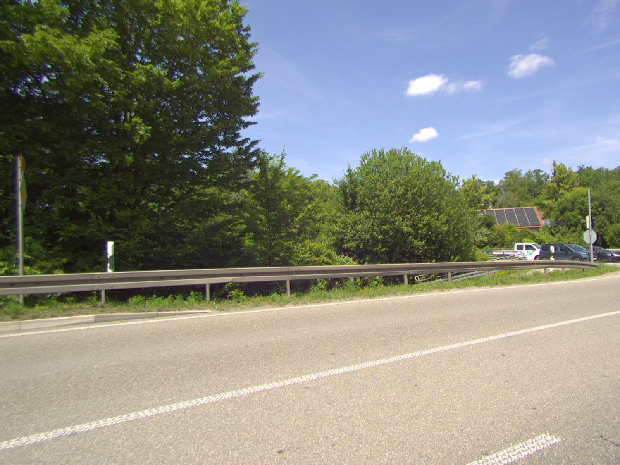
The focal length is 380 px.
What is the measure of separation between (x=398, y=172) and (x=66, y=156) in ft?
58.8

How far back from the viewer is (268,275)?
28.8 feet

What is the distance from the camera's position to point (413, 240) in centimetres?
2149

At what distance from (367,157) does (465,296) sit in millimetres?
15530

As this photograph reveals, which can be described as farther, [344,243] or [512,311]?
[344,243]

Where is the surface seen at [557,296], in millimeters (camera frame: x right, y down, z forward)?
(6338, 1565, 9628)

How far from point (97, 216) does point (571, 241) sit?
5556 cm

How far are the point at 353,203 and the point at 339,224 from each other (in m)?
2.20

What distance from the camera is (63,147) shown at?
9102 millimetres

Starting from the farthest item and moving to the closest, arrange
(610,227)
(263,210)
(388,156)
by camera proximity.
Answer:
(610,227) → (388,156) → (263,210)

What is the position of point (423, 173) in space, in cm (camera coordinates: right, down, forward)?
(646, -321, 2153)

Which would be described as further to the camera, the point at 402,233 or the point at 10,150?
the point at 402,233

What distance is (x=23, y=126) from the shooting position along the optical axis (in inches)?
343

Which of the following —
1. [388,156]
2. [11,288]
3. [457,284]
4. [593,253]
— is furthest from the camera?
[593,253]

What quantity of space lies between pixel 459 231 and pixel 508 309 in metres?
15.2

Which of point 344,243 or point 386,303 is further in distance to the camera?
point 344,243

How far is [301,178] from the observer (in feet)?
111

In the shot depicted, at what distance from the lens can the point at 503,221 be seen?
6123cm

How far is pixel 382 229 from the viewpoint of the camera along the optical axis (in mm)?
21125

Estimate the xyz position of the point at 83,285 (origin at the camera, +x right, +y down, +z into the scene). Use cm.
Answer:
(-404, 91, 691)

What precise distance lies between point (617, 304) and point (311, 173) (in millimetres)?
27745

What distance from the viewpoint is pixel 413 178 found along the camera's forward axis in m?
22.0

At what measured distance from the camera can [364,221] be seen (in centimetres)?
2058
